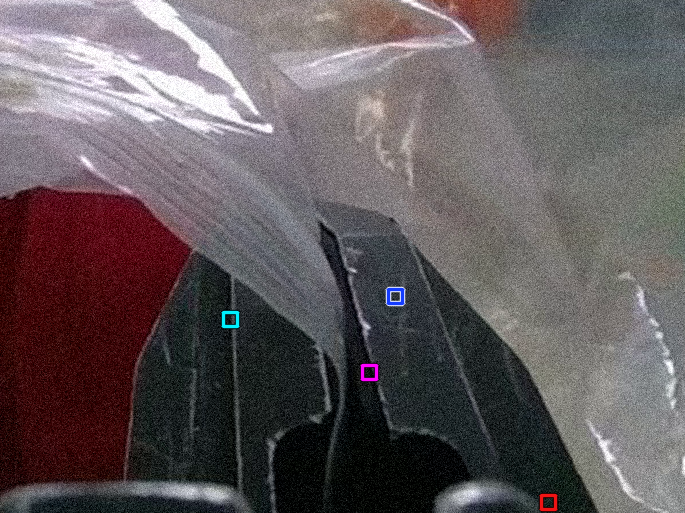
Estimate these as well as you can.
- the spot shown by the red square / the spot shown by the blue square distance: 20 mm.
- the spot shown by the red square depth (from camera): 65 mm.
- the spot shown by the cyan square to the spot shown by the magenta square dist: 12 mm.
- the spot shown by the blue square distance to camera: 76 mm.
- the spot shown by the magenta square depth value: 69 mm.
